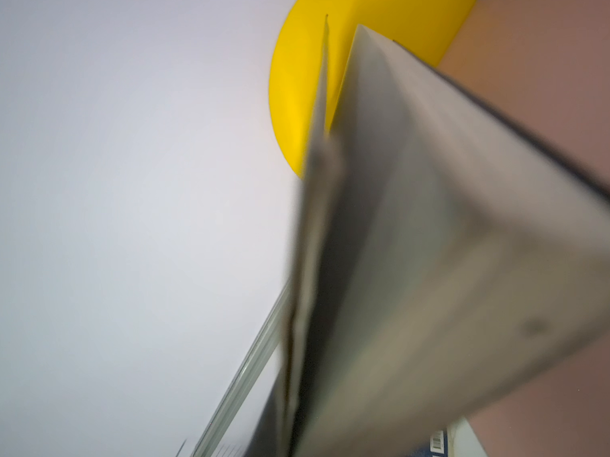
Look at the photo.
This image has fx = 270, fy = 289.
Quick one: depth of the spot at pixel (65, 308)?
Approximately 427mm.
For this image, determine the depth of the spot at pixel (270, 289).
Approximately 449mm.
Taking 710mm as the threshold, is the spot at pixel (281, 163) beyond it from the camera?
No.
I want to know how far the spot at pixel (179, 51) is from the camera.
Approximately 299mm.
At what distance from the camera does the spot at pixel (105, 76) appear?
Approximately 303mm.
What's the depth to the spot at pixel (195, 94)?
Approximately 318mm.
